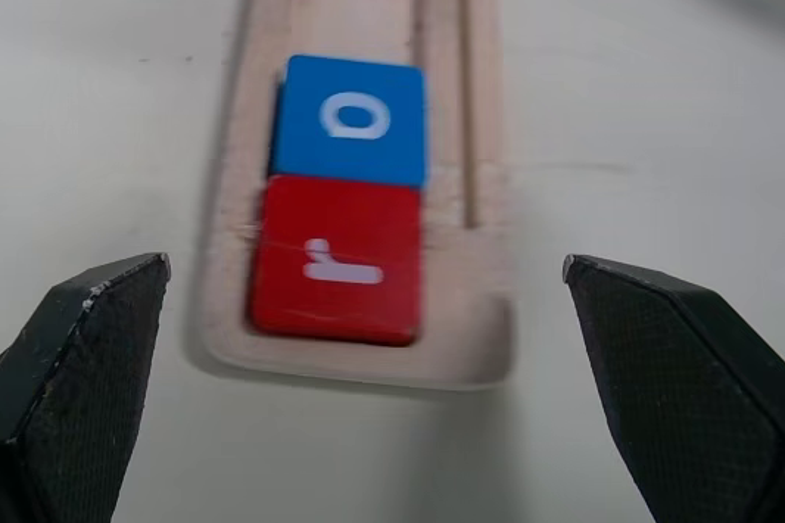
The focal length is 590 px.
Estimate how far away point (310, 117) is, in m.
0.119
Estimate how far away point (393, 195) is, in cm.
11.3
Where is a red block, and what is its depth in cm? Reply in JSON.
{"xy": [336, 273], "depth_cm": 10.6}
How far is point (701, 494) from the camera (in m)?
0.066
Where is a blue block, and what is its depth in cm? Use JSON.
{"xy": [352, 115], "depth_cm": 12.0}
